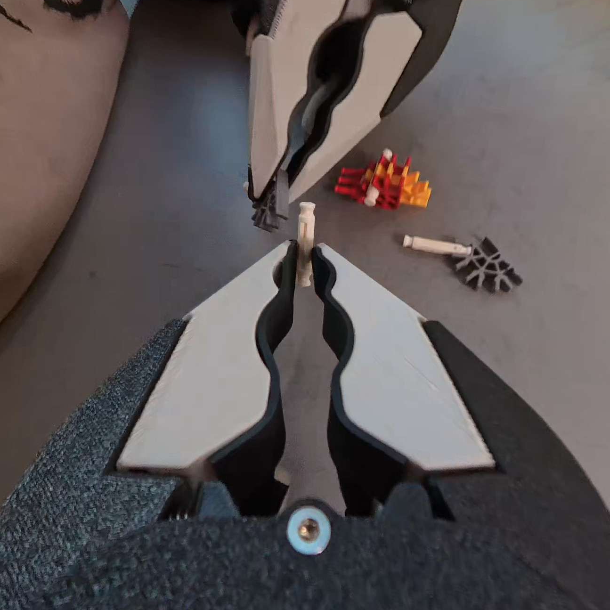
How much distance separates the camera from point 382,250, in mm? Depth: 200 mm.
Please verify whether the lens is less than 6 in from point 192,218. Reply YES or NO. NO
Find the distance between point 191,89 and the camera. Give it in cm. Roughly 25.7 cm from the viewpoint.
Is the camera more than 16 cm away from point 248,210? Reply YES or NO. YES
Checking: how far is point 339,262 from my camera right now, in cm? 12.0 cm, roughly.
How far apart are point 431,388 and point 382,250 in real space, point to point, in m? Straight line: 0.130 m.
